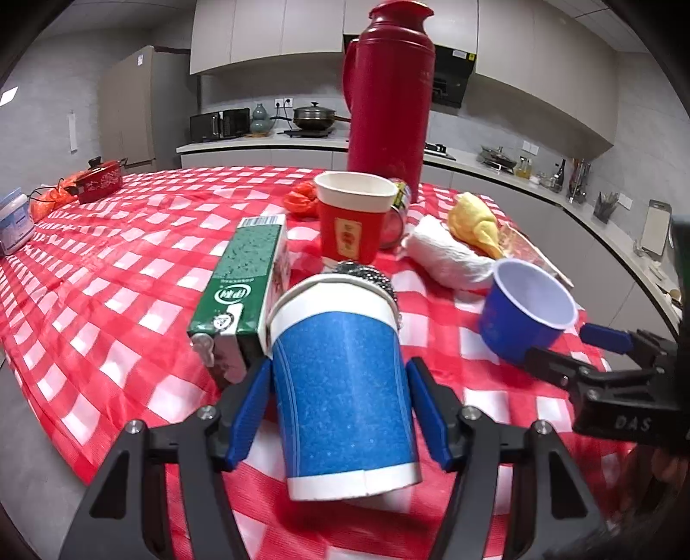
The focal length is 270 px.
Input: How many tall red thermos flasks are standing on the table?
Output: Just one
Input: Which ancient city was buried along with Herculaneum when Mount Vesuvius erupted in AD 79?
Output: Pompeii was buried along with Herculaneum in that eruption.
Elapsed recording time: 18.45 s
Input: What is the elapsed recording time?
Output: 18.45 s
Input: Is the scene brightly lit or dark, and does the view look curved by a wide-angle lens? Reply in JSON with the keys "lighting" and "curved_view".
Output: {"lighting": "bright", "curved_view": true}
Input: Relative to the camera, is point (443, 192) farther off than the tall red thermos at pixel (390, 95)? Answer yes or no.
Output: Yes.
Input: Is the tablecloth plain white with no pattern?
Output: No, it has a red and white checked pattern.
